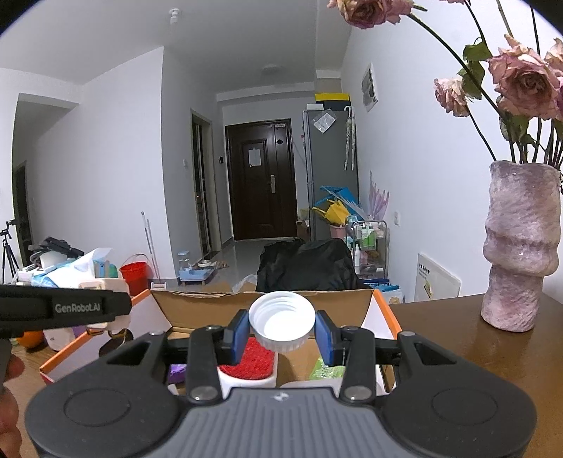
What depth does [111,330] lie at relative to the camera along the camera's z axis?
0.558ft

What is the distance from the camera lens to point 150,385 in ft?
0.18

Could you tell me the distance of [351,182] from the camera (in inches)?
107.78

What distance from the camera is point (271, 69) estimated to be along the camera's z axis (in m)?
3.19

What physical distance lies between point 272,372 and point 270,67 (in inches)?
158.87

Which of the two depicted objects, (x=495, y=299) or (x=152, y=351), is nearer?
(x=152, y=351)

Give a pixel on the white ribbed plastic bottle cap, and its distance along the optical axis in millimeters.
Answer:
(282, 322), 142 millimeters

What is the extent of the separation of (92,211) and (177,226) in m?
1.13

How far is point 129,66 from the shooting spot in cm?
204.2

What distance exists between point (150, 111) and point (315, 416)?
2985 millimetres

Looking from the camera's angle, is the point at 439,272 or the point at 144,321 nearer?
the point at 144,321

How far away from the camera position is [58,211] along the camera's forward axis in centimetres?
250.6

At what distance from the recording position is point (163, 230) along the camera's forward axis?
2513 mm

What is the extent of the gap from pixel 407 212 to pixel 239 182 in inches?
142.63

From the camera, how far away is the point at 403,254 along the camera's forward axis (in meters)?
1.49

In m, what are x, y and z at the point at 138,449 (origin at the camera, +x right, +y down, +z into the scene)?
(-0.027, 0.037, 0.033)

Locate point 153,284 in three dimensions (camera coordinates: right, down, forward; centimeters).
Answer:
(-140.0, 32.8, 259.4)

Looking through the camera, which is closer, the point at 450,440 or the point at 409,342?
the point at 450,440
